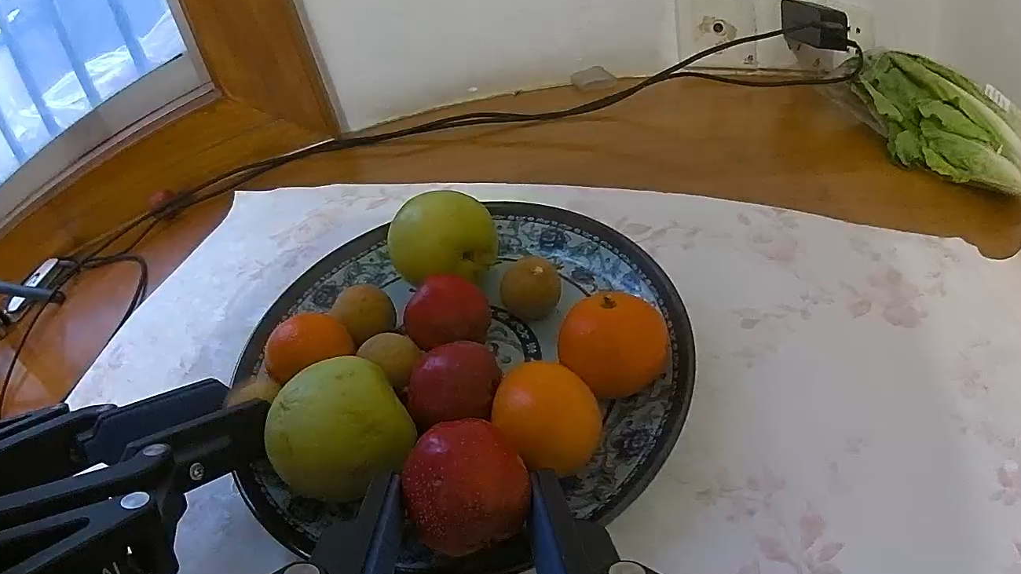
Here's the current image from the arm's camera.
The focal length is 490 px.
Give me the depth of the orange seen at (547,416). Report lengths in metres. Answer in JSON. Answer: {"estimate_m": 0.130}
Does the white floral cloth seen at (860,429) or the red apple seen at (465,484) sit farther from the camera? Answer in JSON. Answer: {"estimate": "white floral cloth"}
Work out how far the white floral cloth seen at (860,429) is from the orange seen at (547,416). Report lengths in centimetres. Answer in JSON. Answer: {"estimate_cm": 11.8}
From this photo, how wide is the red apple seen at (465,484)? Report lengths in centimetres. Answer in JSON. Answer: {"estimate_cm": 3.0}
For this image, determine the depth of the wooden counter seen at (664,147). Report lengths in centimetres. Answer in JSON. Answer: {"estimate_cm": 28.9}
